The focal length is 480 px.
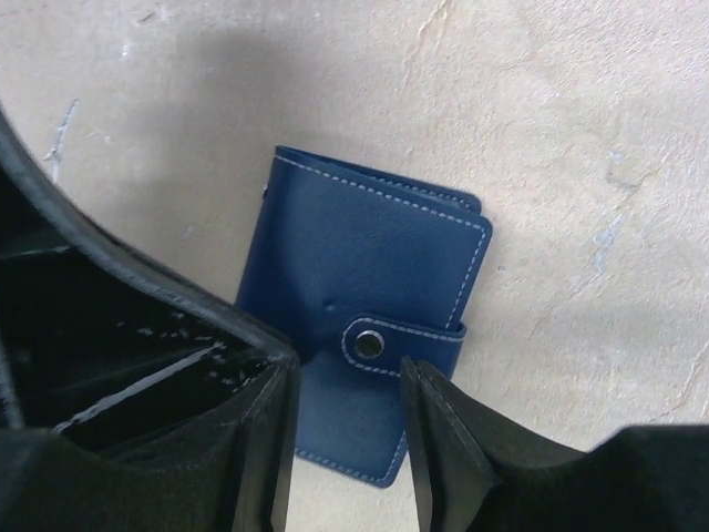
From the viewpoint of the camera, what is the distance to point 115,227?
0.186 metres

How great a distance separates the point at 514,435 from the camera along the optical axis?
8.6 cm

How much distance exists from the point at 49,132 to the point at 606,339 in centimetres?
22.1

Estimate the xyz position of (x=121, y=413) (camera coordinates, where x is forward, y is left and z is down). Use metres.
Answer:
(0.118, 0.057, 0.036)

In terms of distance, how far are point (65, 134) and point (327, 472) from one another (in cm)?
16.5

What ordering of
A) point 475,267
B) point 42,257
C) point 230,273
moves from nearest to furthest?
1. point 42,257
2. point 475,267
3. point 230,273

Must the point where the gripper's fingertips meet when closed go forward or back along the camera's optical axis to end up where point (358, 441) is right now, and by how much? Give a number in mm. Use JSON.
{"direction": "forward", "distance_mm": 23}

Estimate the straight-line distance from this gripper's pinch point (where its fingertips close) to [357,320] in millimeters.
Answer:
18

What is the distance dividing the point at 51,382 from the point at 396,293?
10.0cm

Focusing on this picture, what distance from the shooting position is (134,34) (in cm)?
17.4

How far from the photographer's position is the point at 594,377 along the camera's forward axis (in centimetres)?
17.3

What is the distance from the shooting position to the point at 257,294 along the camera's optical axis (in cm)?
16.8

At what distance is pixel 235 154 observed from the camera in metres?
0.176

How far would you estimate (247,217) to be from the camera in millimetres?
179

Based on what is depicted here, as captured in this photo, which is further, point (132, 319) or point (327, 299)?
point (327, 299)

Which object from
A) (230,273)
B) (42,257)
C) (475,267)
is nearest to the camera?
(42,257)

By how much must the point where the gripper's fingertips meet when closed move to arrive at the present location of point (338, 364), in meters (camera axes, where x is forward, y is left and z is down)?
(0.018, 0.005, 0.006)

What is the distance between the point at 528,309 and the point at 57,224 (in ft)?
0.479

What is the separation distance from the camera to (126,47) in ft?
0.574

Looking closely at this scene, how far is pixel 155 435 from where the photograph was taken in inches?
4.96

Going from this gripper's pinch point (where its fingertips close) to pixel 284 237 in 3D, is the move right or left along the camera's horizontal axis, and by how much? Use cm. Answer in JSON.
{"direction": "left", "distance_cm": 2.3}

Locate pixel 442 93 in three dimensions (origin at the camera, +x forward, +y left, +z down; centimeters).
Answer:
(16.5, -3.0, -5.9)

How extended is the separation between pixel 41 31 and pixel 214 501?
19.0 cm

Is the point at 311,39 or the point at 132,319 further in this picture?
the point at 311,39

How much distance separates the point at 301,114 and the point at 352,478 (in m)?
0.141

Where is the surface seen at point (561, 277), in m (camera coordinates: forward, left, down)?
(0.169, -0.073, 0.004)

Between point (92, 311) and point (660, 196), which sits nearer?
point (92, 311)
